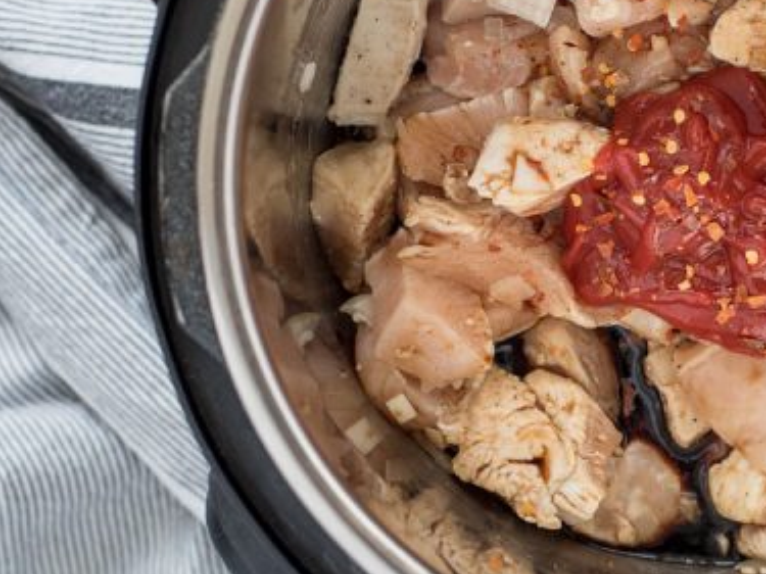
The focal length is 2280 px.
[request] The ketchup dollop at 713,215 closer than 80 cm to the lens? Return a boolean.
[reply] true
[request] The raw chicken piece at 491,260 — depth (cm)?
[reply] Looks like 56.9 cm.
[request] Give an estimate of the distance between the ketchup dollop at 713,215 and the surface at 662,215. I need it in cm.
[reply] Close to 1.2 cm.
